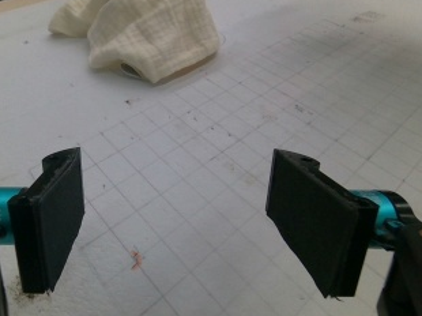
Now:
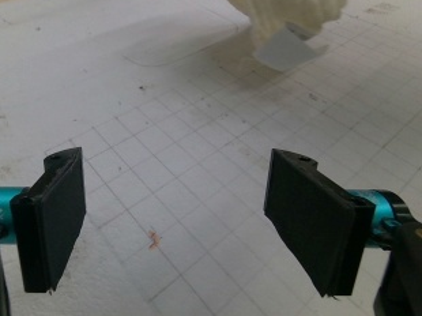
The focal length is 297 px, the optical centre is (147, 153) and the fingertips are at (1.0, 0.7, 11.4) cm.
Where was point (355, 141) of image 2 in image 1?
[340, 153]
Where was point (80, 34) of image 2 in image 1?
[68, 47]
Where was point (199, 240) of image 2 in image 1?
[182, 259]
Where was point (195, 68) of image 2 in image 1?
[182, 81]
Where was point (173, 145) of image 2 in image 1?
[158, 160]
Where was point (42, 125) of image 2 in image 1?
[27, 142]
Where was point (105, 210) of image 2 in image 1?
[88, 229]
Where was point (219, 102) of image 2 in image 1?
[205, 115]
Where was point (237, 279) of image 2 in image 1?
[219, 300]
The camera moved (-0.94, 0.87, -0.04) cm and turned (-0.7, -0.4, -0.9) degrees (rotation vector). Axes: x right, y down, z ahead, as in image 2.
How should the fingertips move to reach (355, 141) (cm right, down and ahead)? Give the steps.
In image 1: (340, 153)
Lens distortion: small
Corrected for the turn = (340, 153) rotated by (0.7, 0.4, 0.9) degrees = (343, 152)
Disparity in x = 343 − 355 = -12 px
Pixels from centre = 343 − 147 = 196 px
Depth = (focal length × move right − pixels from centre × move ahead) / disparity = (297 × (-0.94) − 196 × (-0.04)) / (-12) = (-279.18 − (-7.84)) / (-12) = -271.34 / (-12) = 22.6 cm
Right of the camera ≈ 16.0 cm
Down from the camera ≈ -0.9 cm
From the fingertips = (right, down, depth) − fingertips = (16.0, -0.9, 22.6) − (1.0, 0.7, 11.4) = (15.0, -1.6, 11.2) cm
If I closed now, would that point be between the fingertips? no
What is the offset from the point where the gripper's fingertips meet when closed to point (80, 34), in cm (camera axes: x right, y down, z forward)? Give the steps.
In image 1: (68, 47)
Lens distortion: small
Corrected for the turn = (68, 47) rotated by (0.7, 0.4, 0.9) degrees = (72, 42)
Disparity in x = 72 − 80 = -8 px, too small to triangulate
Depth ≈ 31.5 cm
Right of the camera = (x − centre x) × depth / focal length = (80 − 147) × 31.5 / 297 = -7.1 cm
Down from the camera = (y − centre y) × depth / focal length = (34 − 153) × 31.5 / 297 = -12.6 cm
From the fingertips = (right, down, depth) − fingertips = (-7.1, -12.6, 31.5) − (1.0, 0.7, 11.4) = (-8.1, -13.3, 20.1) cm
If I closed now, would that point be between the fingertips? no
